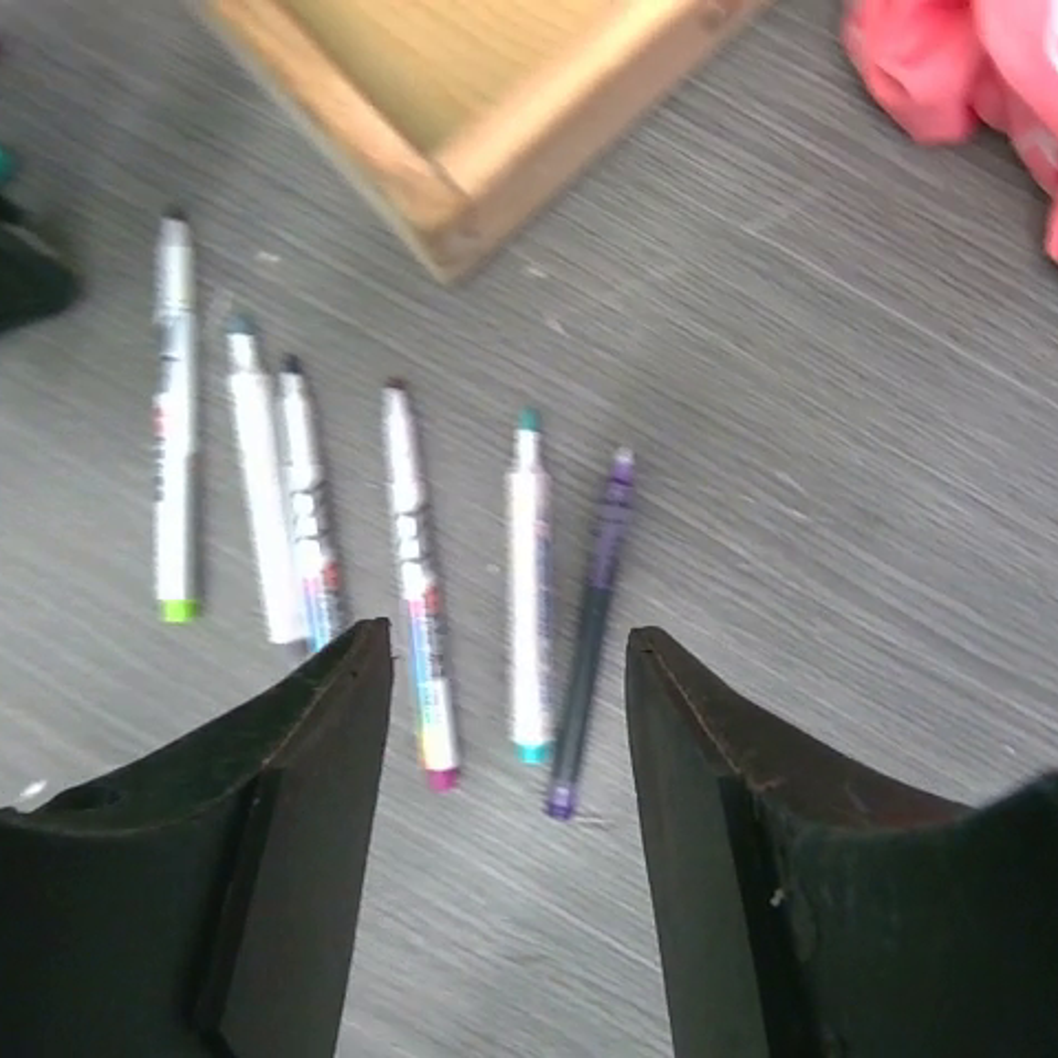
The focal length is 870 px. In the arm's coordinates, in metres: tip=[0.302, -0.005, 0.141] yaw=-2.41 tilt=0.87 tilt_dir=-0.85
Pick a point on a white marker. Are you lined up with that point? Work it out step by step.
White marker: pixel (250, 384)
Spot straight below the gripper: (508, 594)
Error right in the picture ≈ -0.081 m
Error up in the picture ≈ 0.066 m
Picture right, in the arm's axes = (cos(yaw), sin(yaw)) = (cos(-2.41), sin(-2.41)) = (-0.744, -0.668)
Picture up, in the arm's axes = (-sin(yaw), cos(yaw)) = (0.668, -0.744)
Move = error right · picture right + error up · picture up = -0.081 · (-0.744, -0.668) + 0.066 · (0.668, -0.744) = (0.104, 0.005) m
Goal = tip + move = (0.302, -0.005) + (0.104, 0.005) = (0.406, 0.000) m
Distance to move = √(0.104² + 0.005²) = 0.104 m
Lined up (within 0.02 m)? 0.104 ≥ 0.02, so no
